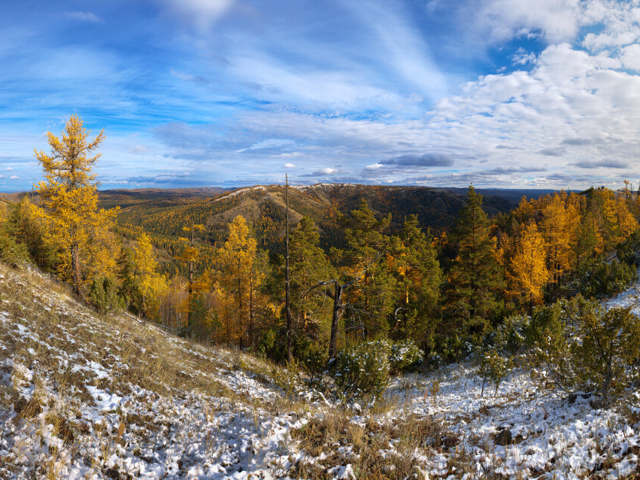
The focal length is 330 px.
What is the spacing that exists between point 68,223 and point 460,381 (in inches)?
890

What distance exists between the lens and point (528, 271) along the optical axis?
30.9 m

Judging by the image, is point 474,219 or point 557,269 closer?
point 474,219

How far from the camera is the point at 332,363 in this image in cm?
1308

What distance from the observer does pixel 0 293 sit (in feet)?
30.8

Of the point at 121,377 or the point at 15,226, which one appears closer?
the point at 121,377

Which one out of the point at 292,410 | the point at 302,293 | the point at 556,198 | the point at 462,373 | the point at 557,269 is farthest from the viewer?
the point at 556,198

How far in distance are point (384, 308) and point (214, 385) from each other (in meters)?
14.0

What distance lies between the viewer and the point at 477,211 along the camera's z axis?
95.1 feet

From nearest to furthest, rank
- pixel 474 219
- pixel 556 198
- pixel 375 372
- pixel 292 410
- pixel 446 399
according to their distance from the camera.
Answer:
1. pixel 292 410
2. pixel 375 372
3. pixel 446 399
4. pixel 474 219
5. pixel 556 198

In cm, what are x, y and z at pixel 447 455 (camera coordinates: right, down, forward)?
(218, 376, 592)

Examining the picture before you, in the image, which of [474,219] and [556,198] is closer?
[474,219]

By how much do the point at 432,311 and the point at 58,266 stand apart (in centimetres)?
2833

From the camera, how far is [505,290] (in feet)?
110

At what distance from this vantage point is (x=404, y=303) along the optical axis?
2948 cm

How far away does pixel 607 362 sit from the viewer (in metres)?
7.94

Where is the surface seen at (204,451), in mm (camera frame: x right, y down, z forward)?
(-2017, 3641, 5548)

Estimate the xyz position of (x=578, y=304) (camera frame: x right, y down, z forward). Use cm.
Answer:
(1459, 369, 1993)

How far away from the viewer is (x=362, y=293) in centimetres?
2417

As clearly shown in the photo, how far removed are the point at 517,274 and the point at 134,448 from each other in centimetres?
3778

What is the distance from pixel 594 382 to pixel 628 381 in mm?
800

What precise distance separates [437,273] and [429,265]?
127cm

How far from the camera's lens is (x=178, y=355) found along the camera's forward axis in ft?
38.4
